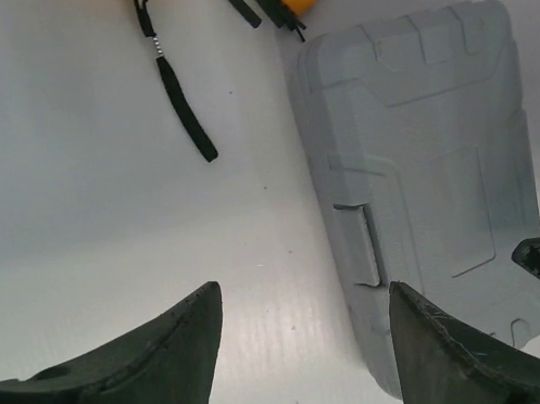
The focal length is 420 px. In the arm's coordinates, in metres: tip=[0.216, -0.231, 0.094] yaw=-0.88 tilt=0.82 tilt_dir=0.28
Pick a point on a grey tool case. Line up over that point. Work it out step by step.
Grey tool case: at (407, 102)
Spot straight below the gripper: (243, 257)
Error right in the picture ≈ 0.068 m
Error up in the picture ≈ 0.076 m
Picture right, in the arm's axes = (cos(yaw), sin(yaw)) = (cos(-0.88), sin(-0.88)) = (0.637, -0.771)
Picture up, in the arm's axes = (-sin(yaw), cos(yaw)) = (0.771, 0.637)
Move = error right × picture right + error up × picture up = 0.068 × (0.637, -0.771) + 0.076 × (0.771, 0.637) = (0.102, -0.004) m
New position = tip + move = (0.216, -0.231) + (0.102, -0.004) = (0.318, -0.235) m
Distance to move = √(0.102² + (-0.004)²) = 0.102 m
Lined up before moving (within 0.02 m)? 0.102 ≥ 0.02, so no
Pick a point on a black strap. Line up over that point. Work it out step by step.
Black strap: at (173, 89)
Spot straight below the gripper: (243, 257)
Error right in the picture ≈ -0.033 m
Error up in the picture ≈ 0.084 m
Picture right, in the arm's axes = (cos(yaw), sin(yaw)) = (cos(-0.88), sin(-0.88)) = (0.637, -0.771)
Picture up, in the arm's axes = (-sin(yaw), cos(yaw)) = (0.771, 0.637)
Move = error right × picture right + error up × picture up = -0.033 × (0.637, -0.771) + 0.084 × (0.771, 0.637) = (0.044, 0.079) m
New position = tip + move = (0.216, -0.231) + (0.044, 0.079) = (0.260, -0.152) m
Distance to move = √(0.044² + 0.079²) = 0.090 m
Lined up before moving (within 0.02 m)? 0.090 ≥ 0.02, so no
